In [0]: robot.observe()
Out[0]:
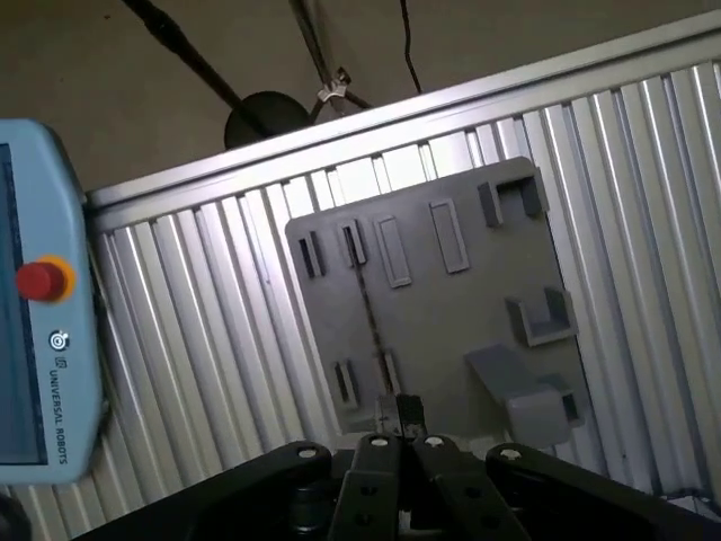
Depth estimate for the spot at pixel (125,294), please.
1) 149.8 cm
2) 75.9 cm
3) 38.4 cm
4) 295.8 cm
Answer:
3)
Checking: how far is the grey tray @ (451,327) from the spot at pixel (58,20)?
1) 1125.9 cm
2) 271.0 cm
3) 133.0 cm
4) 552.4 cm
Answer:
3)
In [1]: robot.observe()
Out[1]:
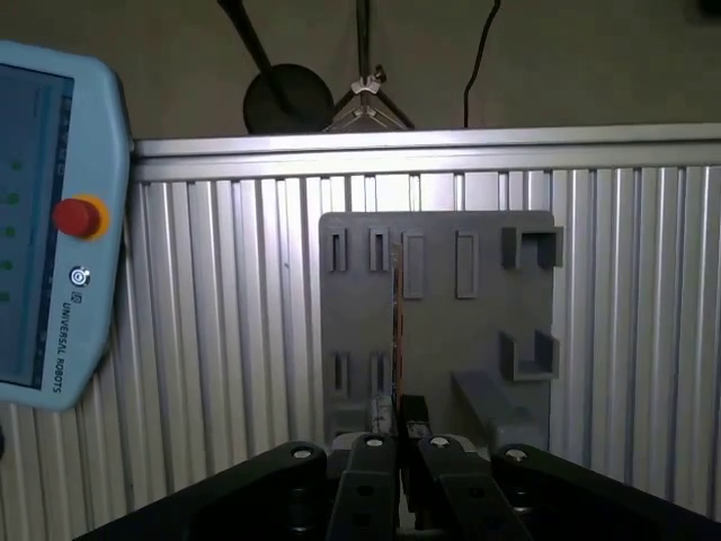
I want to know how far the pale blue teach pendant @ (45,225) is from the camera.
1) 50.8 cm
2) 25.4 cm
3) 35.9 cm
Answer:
3)
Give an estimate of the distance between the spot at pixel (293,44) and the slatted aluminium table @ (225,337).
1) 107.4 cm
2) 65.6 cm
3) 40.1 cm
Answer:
1)
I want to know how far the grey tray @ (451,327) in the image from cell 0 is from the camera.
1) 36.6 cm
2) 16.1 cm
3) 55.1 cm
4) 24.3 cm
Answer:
1)
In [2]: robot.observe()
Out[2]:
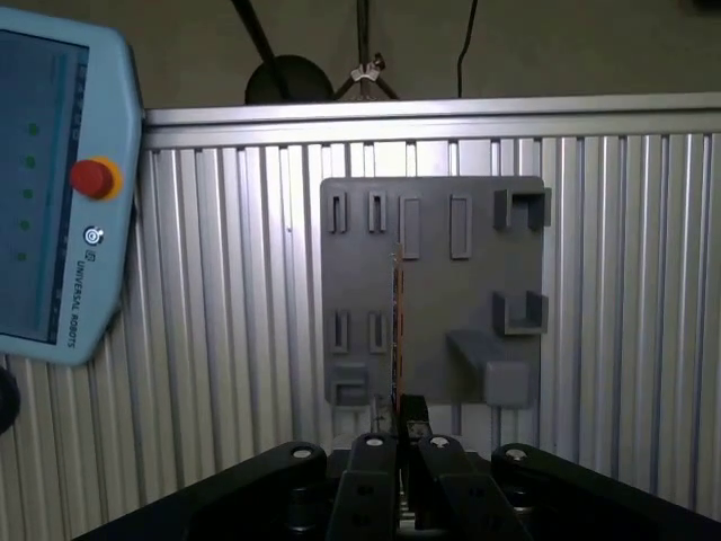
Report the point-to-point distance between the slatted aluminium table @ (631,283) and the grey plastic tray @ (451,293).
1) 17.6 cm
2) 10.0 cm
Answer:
1)
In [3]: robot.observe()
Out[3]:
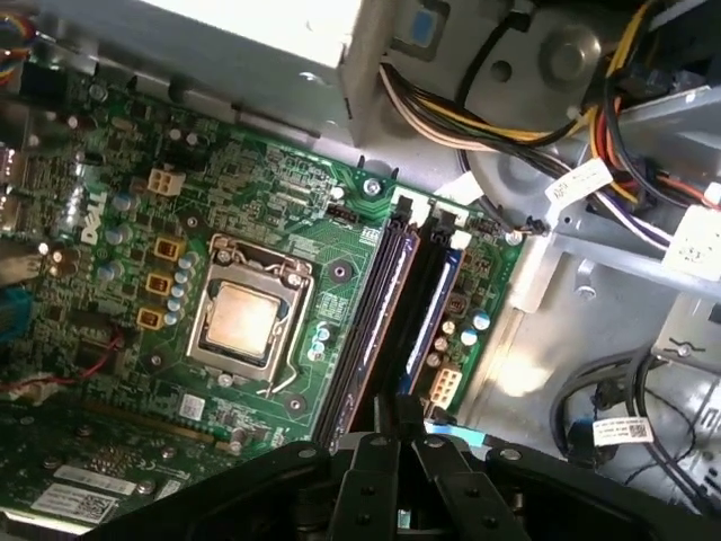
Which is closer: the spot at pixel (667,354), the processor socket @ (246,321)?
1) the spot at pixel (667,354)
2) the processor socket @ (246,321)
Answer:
1)
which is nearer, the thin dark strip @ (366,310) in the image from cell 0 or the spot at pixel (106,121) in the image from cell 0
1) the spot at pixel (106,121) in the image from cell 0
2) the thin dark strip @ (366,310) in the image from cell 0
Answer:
2)
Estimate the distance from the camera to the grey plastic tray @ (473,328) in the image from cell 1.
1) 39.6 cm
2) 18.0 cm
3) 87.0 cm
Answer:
1)
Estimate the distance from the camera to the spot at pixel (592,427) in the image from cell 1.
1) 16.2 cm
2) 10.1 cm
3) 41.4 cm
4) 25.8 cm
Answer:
3)
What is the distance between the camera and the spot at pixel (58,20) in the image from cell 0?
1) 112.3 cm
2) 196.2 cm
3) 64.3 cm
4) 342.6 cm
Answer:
1)
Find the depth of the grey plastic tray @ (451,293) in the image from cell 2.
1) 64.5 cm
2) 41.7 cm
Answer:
2)
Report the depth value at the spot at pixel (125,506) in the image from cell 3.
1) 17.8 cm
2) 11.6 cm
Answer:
1)
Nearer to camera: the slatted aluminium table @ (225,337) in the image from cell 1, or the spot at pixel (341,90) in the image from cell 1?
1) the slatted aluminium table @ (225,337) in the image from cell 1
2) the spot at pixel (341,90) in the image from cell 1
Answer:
1)
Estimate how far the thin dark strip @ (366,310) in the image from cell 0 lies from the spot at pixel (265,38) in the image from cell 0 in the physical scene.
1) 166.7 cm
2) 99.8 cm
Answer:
2)
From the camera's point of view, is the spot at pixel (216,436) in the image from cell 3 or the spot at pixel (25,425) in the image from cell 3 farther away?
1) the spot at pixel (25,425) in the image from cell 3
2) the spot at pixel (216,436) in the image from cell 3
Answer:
2)
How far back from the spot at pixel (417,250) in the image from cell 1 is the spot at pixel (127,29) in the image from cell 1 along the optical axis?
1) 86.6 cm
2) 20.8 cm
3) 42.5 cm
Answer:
1)
